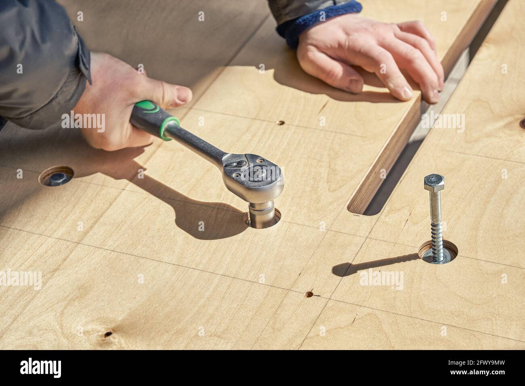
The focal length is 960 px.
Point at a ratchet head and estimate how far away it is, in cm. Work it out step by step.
Pixel: (254, 185)
Edge pixels: (237, 154), (274, 223)
Size in the image = √((274 − 237)² + (223 − 154)²) = 78 px
Real size ≈ 6.6 cm
Depth = focal length × real size ÷ size in the image = 960 × 6.6 ÷ 78 = 81.2 cm
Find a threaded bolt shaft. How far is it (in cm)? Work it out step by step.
Pixel: (435, 214)
Edge pixels: (434, 174), (437, 261)
Size in the image = √((437 − 434)² + (261 − 174)²) = 87 px
Real size ≈ 6.9 cm
Depth = focal length × real size ÷ size in the image = 960 × 6.9 ÷ 87 = 76.1 cm
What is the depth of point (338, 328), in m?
0.738
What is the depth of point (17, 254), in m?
0.822
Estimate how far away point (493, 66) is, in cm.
98.1
